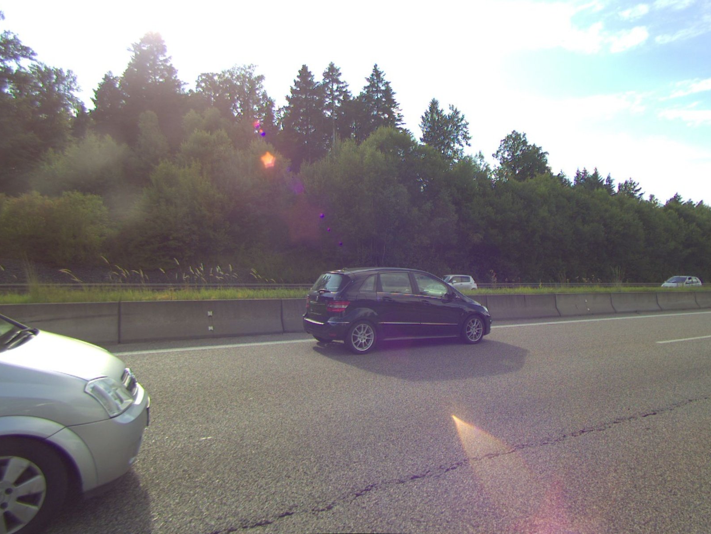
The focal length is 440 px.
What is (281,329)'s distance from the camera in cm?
733

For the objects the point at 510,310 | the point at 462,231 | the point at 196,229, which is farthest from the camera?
the point at 462,231

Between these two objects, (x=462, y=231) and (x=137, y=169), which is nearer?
(x=462, y=231)

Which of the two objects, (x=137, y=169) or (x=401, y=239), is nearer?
(x=401, y=239)

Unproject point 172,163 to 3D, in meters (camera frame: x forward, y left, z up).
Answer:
(33.72, 14.03, 7.63)

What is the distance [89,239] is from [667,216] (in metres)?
72.6

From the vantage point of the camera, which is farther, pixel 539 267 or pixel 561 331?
pixel 539 267

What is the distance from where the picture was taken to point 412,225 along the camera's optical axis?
37.9 metres

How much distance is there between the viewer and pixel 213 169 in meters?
35.5

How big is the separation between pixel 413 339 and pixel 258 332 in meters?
3.55

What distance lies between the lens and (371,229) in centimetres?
3594

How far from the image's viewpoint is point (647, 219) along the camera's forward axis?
200 ft

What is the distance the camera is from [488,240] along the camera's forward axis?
42932mm

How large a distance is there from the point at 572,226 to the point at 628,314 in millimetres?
39927

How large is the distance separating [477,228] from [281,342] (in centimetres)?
3689

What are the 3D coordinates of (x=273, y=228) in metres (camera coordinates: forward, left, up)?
(37.42, 7.04, 3.11)

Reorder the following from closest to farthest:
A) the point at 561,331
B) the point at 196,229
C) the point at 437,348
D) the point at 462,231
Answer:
the point at 437,348, the point at 561,331, the point at 196,229, the point at 462,231

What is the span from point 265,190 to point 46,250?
610 inches

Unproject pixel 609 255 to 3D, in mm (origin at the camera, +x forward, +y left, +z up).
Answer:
(55453, -32454, 1448)

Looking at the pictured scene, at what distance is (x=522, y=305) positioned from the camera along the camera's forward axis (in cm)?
1510

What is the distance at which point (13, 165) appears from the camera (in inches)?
2023

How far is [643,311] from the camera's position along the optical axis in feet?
55.0

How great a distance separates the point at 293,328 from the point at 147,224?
87.5 feet
